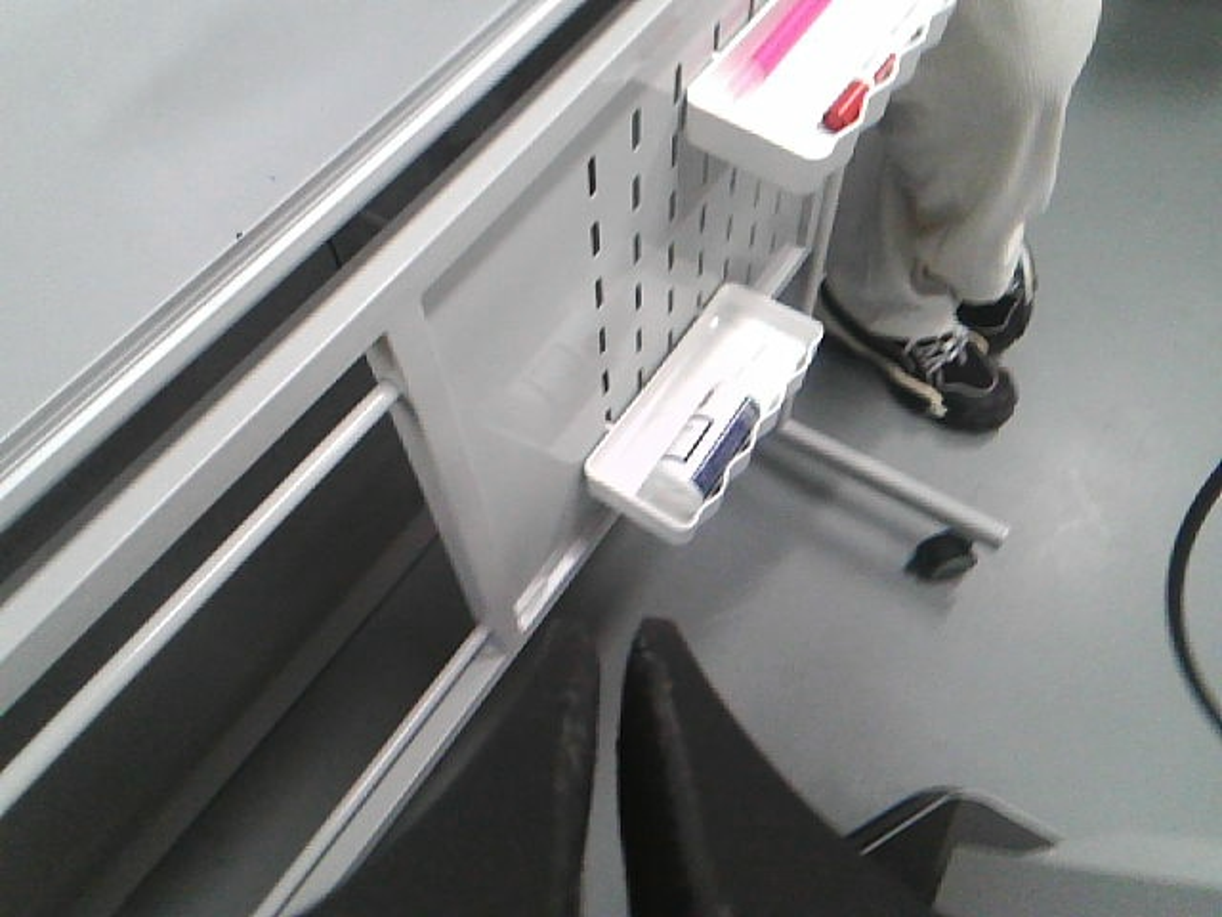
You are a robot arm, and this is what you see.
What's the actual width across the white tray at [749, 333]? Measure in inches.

It's about 3.5 inches across.

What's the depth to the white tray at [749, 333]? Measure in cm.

Depth: 70.6 centimetres.

